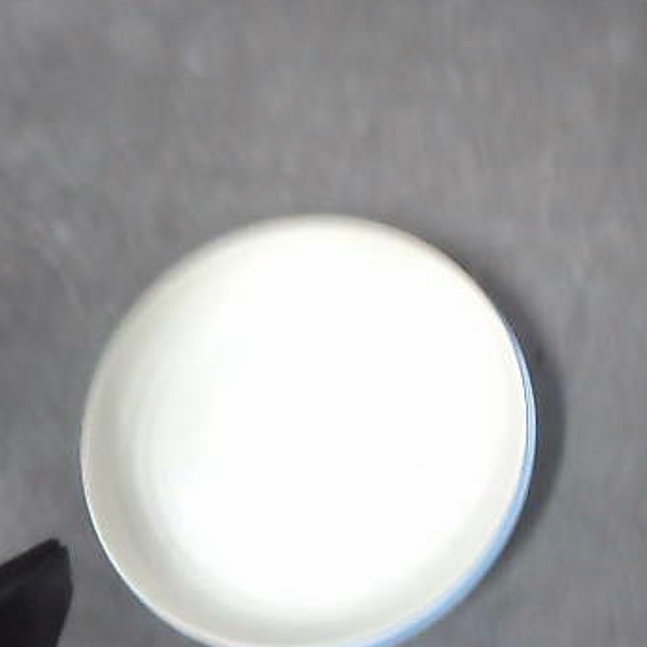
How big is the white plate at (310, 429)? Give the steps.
Actual size ≈ 20.2 cm
Edges: (123, 578), (489, 304)
Size in pixels = √((489 - 123)² + (578 - 304)²) = 457 px
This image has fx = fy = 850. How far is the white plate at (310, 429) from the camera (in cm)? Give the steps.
Distance from the camera = focal length · actual size / size in pixels = 850 · 20.2 / 457 = 37.6 cm
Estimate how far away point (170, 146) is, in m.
0.497
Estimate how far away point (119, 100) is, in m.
0.521
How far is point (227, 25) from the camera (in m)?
0.521
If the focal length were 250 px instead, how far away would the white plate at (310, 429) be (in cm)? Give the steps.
Distance from the camera = focal length · actual size / size in pixels = 250 · 20.2 / 457 = 11.1 cm
